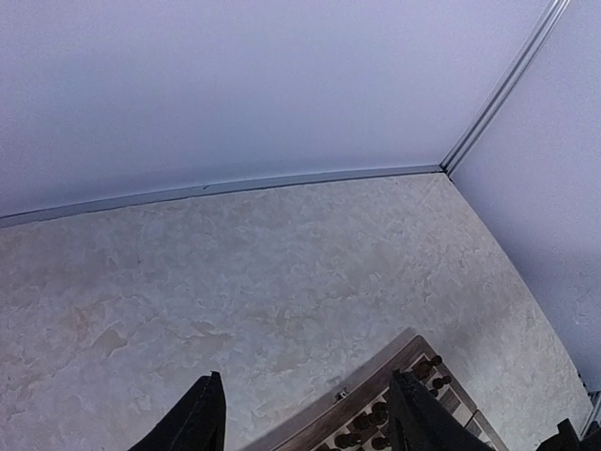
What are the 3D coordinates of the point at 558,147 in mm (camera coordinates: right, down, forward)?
(573, -177, 572)

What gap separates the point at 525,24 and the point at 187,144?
72.0cm

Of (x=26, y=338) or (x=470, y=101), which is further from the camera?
(x=470, y=101)

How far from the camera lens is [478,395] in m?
0.414

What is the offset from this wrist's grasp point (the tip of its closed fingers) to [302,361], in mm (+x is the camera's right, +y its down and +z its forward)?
(0, 112, 284)

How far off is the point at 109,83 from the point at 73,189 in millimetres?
178

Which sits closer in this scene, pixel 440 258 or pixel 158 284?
pixel 158 284

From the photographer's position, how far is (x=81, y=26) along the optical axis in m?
0.250

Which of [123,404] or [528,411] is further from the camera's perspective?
[528,411]

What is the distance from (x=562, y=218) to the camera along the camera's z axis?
0.592 meters

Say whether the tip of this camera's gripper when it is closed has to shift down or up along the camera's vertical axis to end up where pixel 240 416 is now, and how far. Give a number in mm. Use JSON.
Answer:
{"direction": "down", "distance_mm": 154}

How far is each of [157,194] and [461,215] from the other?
0.624 meters

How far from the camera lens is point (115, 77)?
31.9cm

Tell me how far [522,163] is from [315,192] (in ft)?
1.687

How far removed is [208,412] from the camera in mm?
80

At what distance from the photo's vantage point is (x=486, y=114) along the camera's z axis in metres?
0.698

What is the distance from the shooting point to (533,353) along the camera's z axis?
1.648ft

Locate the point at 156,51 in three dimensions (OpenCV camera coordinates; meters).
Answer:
(-0.166, -0.200, 0.319)

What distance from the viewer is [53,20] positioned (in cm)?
22.6

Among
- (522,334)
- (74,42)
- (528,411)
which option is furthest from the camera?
(522,334)

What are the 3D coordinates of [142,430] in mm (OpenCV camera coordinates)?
(-163, 209, 268)

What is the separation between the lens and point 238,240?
0.461m

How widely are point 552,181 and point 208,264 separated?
0.731 meters

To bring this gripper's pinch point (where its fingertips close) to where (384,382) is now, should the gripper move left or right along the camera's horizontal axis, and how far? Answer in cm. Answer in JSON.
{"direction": "right", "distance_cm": 9.9}

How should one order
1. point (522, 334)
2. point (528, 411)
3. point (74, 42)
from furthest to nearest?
point (522, 334), point (528, 411), point (74, 42)

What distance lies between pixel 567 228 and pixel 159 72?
0.830 metres

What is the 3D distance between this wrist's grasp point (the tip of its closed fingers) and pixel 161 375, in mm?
289
